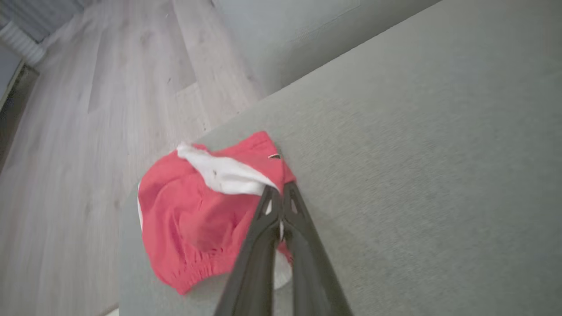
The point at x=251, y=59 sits sixty-two centimetres from the camera.
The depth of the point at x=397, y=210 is twenty-two centimetres.
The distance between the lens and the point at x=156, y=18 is one hundred sixty-two centimetres.
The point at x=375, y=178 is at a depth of twenty-four centimetres.
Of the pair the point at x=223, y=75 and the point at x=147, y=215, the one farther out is the point at x=223, y=75.
